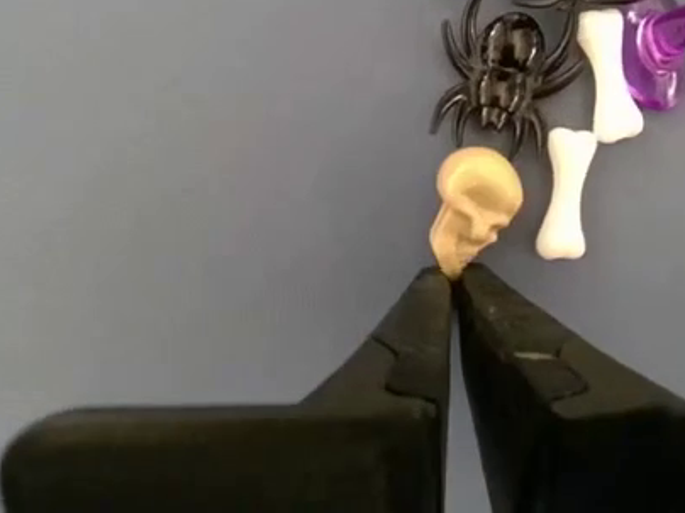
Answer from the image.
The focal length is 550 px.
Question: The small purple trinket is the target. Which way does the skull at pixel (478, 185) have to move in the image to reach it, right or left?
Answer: Right.

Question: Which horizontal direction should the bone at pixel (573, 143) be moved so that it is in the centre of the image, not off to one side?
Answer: Left.

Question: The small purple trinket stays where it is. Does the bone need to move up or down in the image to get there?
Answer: Up.

